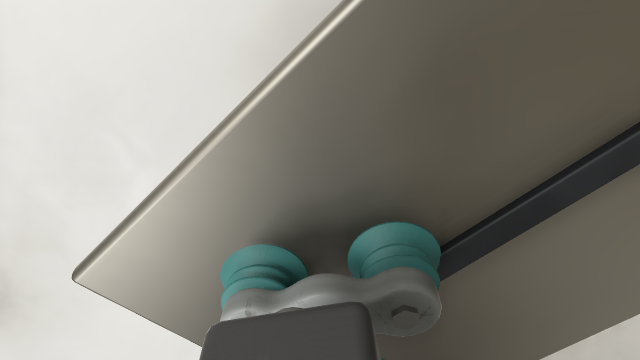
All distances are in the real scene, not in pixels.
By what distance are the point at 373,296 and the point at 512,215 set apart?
5.4cm

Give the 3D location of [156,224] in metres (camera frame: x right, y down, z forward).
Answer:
(-0.055, 0.015, 0.134)

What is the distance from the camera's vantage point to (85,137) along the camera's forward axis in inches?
8.34

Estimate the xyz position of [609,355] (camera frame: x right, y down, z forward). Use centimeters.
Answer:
(24.9, 15.1, 34.6)

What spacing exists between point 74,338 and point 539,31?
0.360 m

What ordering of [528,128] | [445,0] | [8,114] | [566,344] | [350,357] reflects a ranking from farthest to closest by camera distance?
1. [8,114]
2. [566,344]
3. [528,128]
4. [445,0]
5. [350,357]

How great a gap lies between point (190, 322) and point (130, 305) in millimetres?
24

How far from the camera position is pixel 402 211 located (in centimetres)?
13.5

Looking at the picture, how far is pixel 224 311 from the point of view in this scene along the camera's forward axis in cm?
12.7

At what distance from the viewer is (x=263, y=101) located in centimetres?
11.1

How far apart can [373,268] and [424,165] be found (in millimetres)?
36

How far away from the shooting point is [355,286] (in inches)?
4.85

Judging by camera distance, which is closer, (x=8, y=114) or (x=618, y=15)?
(x=618, y=15)

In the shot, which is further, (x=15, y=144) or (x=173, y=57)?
(x=15, y=144)

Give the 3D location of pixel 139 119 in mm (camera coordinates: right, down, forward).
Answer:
(-93, -31, 207)

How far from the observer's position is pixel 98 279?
148mm

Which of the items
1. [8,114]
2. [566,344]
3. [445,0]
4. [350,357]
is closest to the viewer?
[350,357]

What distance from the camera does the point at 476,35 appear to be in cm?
10.3

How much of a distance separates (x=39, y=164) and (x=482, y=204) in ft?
0.741

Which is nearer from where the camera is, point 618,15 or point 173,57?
point 618,15

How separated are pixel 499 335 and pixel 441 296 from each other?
0.040 m

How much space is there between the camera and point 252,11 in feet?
0.586

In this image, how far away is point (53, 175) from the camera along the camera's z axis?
0.225 metres
